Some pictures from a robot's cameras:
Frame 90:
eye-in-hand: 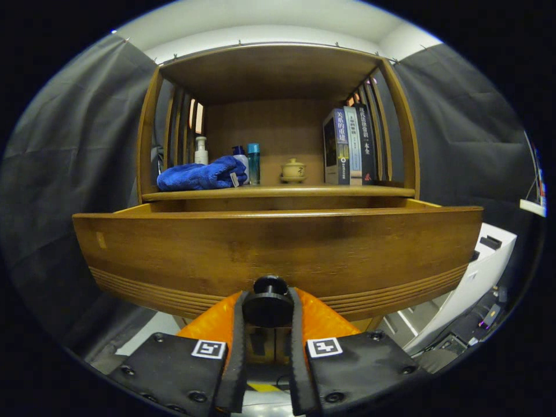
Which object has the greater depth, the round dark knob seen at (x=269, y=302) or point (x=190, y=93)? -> point (x=190, y=93)
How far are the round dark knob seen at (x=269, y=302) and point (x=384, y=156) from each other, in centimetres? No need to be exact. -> 49
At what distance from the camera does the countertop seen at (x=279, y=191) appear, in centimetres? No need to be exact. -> 32
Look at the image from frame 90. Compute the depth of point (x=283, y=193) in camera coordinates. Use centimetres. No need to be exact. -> 32
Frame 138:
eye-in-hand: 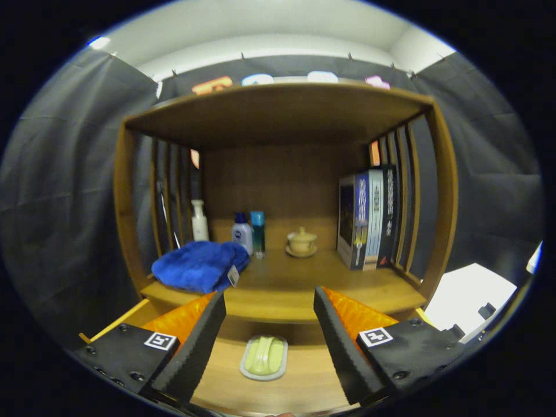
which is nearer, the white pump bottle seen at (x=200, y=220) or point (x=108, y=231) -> white pump bottle seen at (x=200, y=220)
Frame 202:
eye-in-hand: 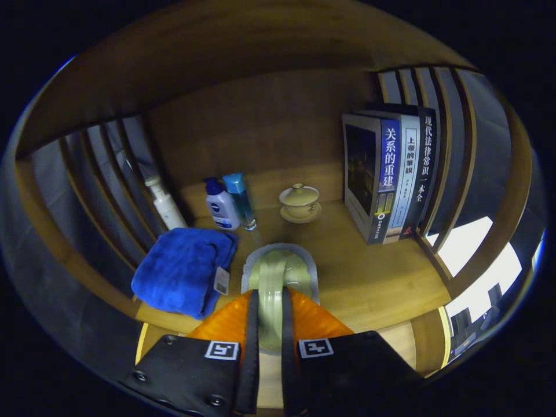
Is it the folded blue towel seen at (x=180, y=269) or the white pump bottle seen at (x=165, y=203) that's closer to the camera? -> folded blue towel
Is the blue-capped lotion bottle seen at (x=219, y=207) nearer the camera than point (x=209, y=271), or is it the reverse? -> point (x=209, y=271)
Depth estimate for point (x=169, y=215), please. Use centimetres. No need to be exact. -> 39
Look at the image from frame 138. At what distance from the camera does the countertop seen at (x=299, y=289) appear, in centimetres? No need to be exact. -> 35
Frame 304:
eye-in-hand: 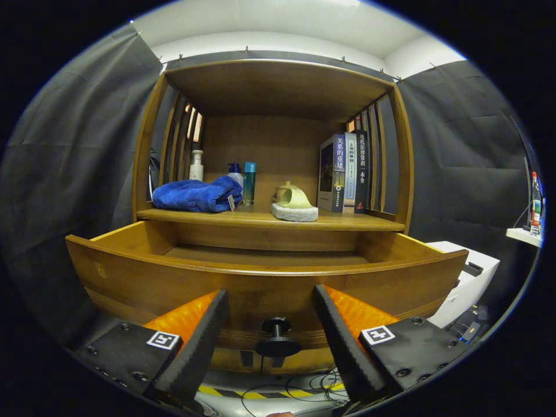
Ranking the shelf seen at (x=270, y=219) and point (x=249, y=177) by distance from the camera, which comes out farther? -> point (x=249, y=177)
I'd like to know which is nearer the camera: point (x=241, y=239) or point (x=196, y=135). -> point (x=241, y=239)
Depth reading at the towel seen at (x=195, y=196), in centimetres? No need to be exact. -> 35
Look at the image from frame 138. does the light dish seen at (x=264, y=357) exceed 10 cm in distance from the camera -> yes
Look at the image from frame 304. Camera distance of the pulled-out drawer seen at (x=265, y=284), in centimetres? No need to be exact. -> 14
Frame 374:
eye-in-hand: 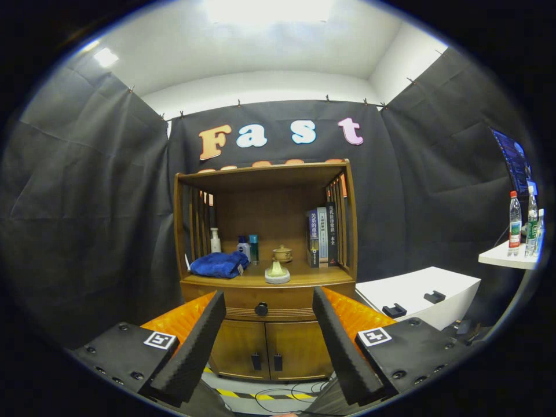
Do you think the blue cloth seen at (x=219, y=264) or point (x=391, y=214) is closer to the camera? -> blue cloth seen at (x=219, y=264)
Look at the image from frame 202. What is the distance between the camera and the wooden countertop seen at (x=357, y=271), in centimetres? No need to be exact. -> 29
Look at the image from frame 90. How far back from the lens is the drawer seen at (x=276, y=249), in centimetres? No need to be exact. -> 13
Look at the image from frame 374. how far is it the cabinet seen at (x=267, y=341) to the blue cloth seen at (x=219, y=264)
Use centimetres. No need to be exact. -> 38
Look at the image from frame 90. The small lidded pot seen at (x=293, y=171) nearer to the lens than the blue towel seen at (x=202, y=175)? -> no
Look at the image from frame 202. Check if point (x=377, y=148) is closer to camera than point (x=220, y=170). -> yes
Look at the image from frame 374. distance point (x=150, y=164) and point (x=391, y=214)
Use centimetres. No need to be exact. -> 195
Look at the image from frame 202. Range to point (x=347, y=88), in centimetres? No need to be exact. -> 33
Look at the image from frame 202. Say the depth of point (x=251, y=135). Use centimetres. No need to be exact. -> 40
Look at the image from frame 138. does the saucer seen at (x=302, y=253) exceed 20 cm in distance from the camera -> yes
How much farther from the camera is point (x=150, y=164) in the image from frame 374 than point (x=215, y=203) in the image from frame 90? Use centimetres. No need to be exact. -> 88
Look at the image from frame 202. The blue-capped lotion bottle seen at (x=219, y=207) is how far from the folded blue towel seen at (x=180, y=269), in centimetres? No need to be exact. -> 19
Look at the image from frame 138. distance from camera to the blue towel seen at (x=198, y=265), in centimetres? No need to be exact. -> 35
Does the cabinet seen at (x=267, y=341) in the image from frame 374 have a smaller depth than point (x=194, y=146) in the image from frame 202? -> no
